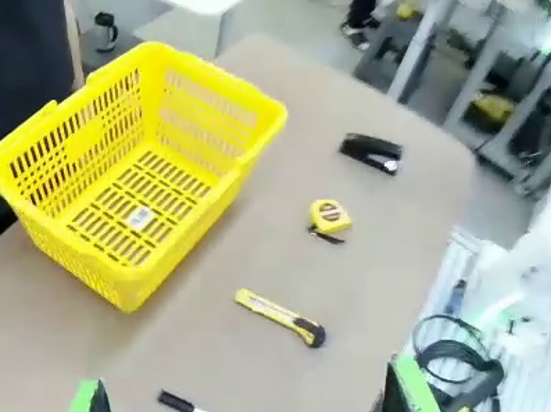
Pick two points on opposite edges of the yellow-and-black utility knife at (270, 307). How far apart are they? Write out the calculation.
Actual span ≈ 14.3 cm
Edges: (240, 289), (324, 341)
Span in pixels = √((324 − 240)² + (341 − 289)²) = 99 px
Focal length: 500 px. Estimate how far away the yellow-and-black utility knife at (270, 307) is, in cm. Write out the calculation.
Distance from the camera = focal length × actual span ÷ span in pixels = 500 × 14.3 ÷ 99 = 72.2 cm
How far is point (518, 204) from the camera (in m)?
2.172
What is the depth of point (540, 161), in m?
2.147
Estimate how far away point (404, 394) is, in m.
0.115
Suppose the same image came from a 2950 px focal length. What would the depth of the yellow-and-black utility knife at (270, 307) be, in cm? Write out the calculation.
Distance from the camera = focal length × actual span ÷ span in pixels = 2950 × 14.3 ÷ 99 = 426.1 cm
